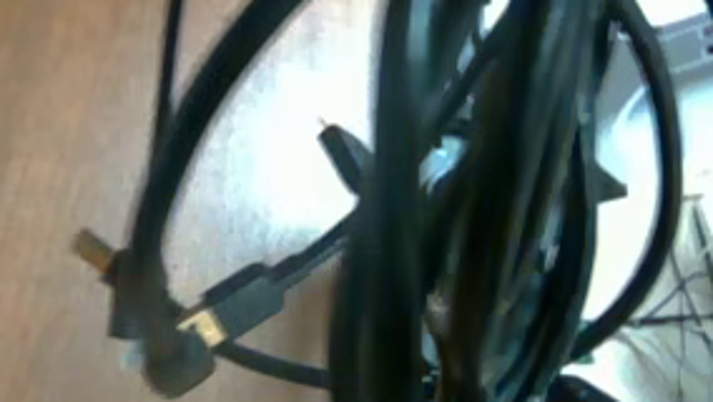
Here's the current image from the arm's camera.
What is the depth value of point (x=11, y=373), in millimetres?

Approx. 423 mm

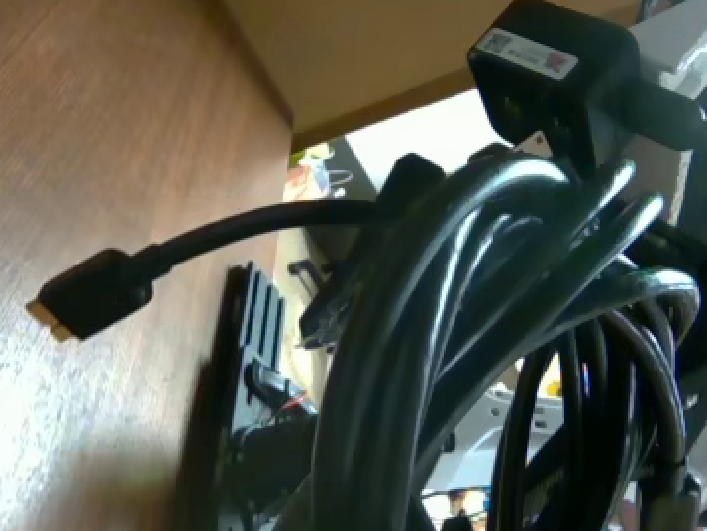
What is the depth value of point (x=353, y=520), in millimetres?

Approx. 73 mm

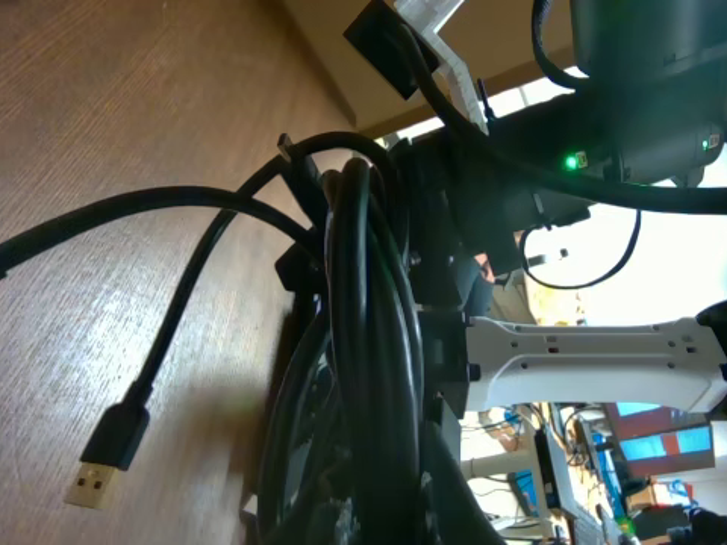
What is the depth value of point (x=399, y=165), in millimetres?

Approx. 206 mm

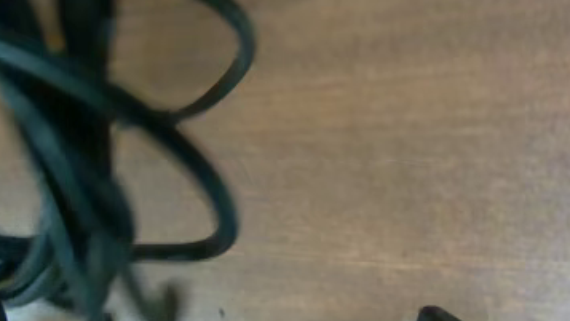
What is the depth value of point (x=147, y=15), in millimetres?

Approx. 368 mm

